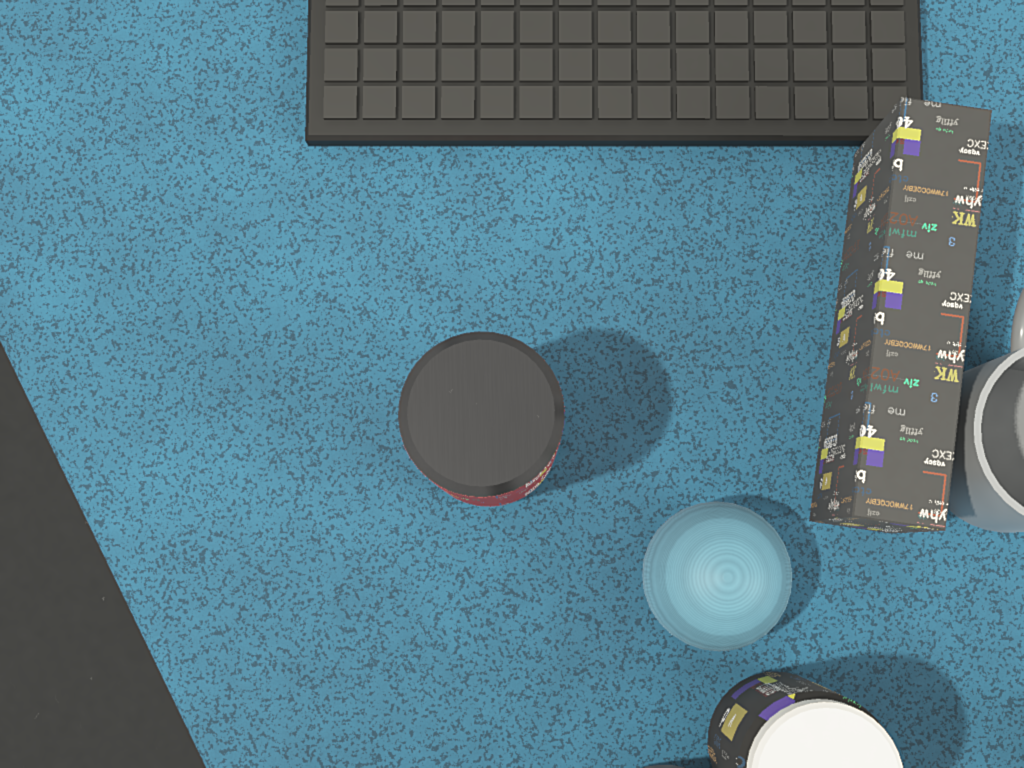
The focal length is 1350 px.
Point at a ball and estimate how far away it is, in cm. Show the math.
Pixel: (717, 576)
Opposite edges: (664, 523), (770, 629)
Size in the image = sqrt((770 - 664)^2 + (629 - 523)^2) = 150 px
Actual size ≈ 6.5 cm
Depth = focal length * actual size / size in the image = 1350 * 6.5 / 150 = 58.5 cm
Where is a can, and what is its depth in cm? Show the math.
Pixel: (482, 417)
Opposite edges: (423, 355), (544, 477)
Size in the image = sqrt((544 - 423)^2 + (477 - 355)^2) = 172 px
Actual size ≈ 6.9 cm
Depth = focal length * actual size / size in the image = 1350 * 6.9 / 172 = 54.2 cm
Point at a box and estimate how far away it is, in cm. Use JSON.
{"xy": [902, 320], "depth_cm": 57.1}
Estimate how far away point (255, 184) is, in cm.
66.9
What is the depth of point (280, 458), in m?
0.65
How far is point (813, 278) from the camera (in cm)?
66.1
